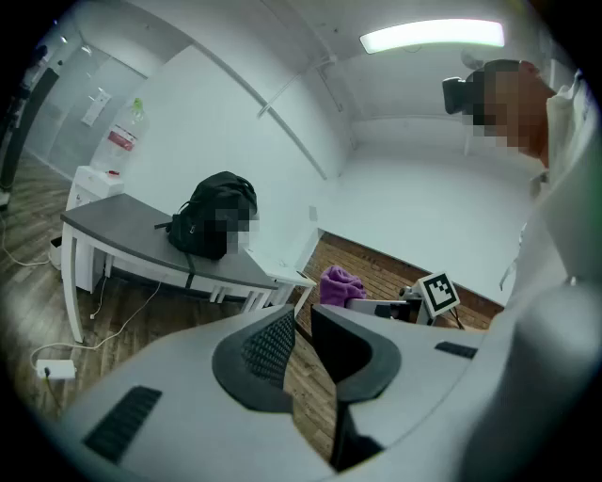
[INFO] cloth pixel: x=340, y=281
